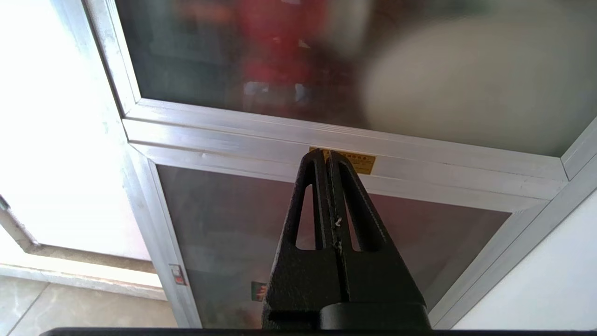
A string stretched from the cabinet at (139,196) to pixel (83,207) would measure 0.57 m.
From pixel (567,154) to pixel (274,84) it is 0.38 m.
From the viewpoint of this photo, the cabinet at (139,196) is 0.51 m away.
The scene depth at pixel (57,64) is 0.62 m.
With pixel (464,235) set to zero depth, pixel (83,207) sits at 0.43 m.
The depth of pixel (567,154) is 0.37 m.
The depth of pixel (274,84) is 0.37 m.
Measured in 3D, the distance from pixel (464,235) to pixel (392,136) is 0.23 m.
